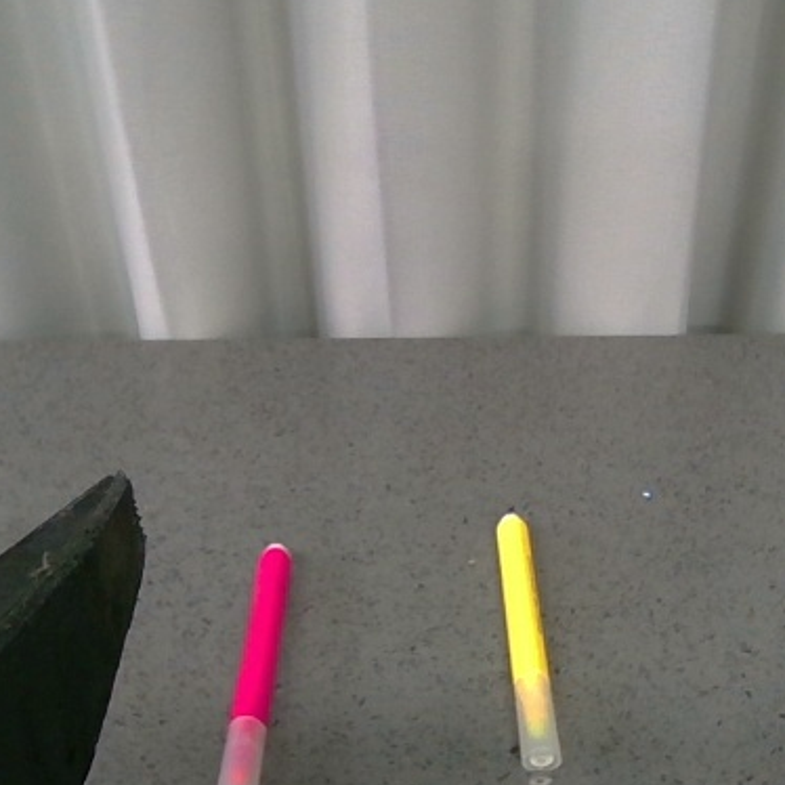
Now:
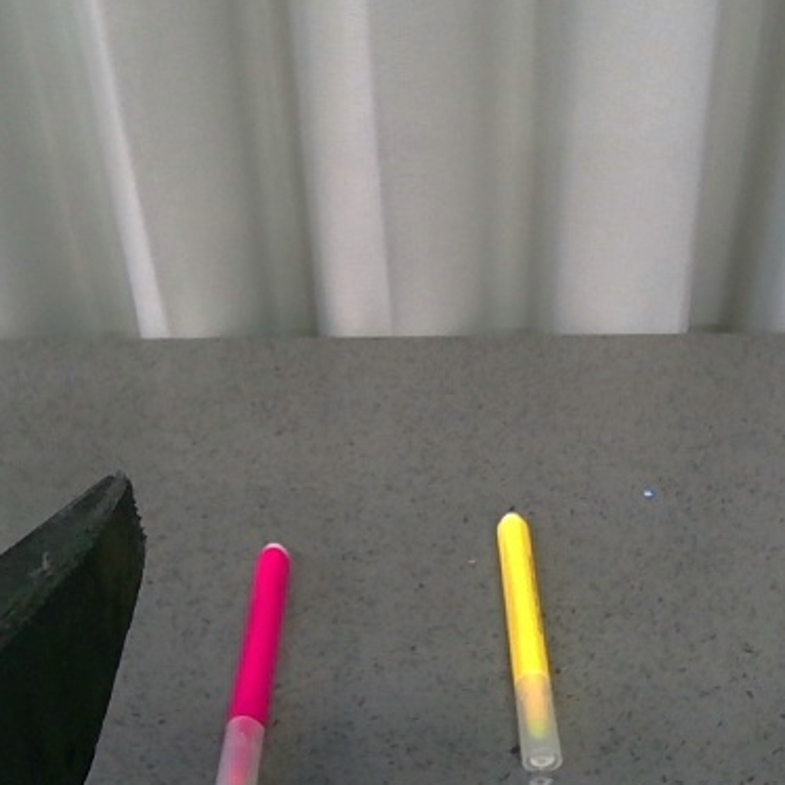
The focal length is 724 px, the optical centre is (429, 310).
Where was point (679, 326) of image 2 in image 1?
[677, 327]
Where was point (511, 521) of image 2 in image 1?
[510, 522]
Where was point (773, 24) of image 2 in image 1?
[771, 26]
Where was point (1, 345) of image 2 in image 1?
[0, 346]
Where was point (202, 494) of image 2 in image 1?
[202, 495]
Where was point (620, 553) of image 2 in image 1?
[619, 553]
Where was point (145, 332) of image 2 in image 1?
[145, 333]
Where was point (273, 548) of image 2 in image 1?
[275, 549]
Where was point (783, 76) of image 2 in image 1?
[782, 78]
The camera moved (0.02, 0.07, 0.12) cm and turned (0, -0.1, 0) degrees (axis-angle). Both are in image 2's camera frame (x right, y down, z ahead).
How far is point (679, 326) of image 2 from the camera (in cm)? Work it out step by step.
Match in image 1: (677, 327)
Lens distortion: small
With the camera's turn undone = (677, 327) rotated by (0, 0.1, 0) degrees = (678, 327)
Shift in x = 678 - 679 = -1 px, too small to triangulate
Estimated depth ~ 59.1 cm
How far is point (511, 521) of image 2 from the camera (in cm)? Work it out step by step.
Match in image 1: (510, 522)
Lens distortion: small
With the camera's turn undone = (510, 522) rotated by (0, 0.1, 0) degrees = (511, 522)
Shift in y = 522 - 521 = 1 px, too small to triangulate
Estimated depth ~ 41.1 cm
